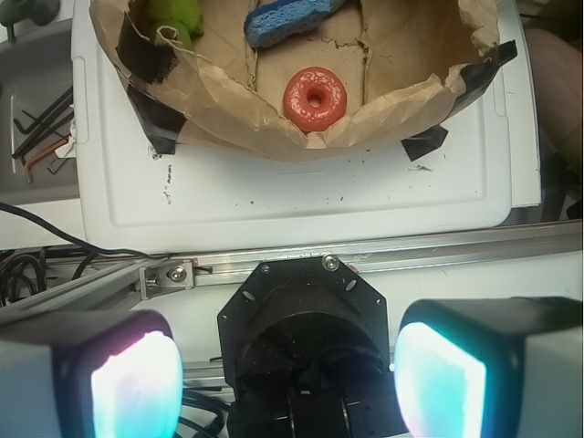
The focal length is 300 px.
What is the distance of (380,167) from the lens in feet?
0.895

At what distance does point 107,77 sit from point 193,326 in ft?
0.832

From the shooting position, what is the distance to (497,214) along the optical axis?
267 mm

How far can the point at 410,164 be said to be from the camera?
272 mm

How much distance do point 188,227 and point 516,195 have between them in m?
0.307

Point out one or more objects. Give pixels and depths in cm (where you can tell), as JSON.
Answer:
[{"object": "ring", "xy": [315, 99]}, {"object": "sponge", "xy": [292, 20]}, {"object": "desk", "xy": [301, 196], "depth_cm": 27.3}]

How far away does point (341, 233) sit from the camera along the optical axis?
271mm

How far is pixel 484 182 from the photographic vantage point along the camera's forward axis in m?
0.269

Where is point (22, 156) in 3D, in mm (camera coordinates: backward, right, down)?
(-284, -259, -68)

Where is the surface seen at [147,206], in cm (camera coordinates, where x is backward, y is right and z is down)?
(-27.7, -12.1, -1.5)

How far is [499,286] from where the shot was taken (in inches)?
10.41

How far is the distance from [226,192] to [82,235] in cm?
14.5

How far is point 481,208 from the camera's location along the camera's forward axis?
0.878ft

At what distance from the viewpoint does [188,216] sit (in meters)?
0.276

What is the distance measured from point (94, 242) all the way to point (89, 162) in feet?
0.249
